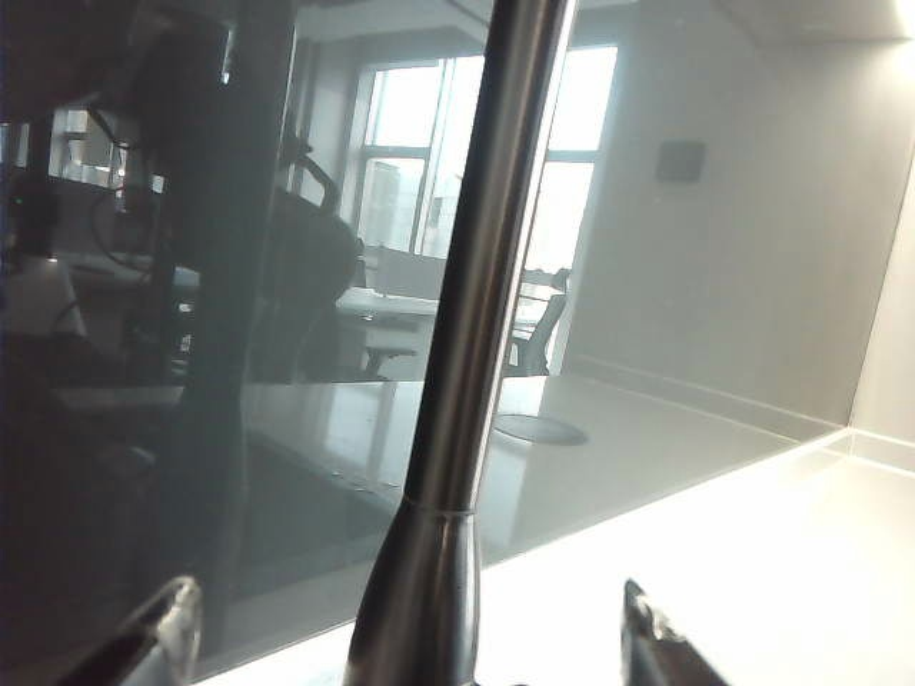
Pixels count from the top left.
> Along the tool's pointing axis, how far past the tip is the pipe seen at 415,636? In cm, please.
6.2
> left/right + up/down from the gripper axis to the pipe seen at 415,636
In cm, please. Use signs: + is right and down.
-0.7, 9.0
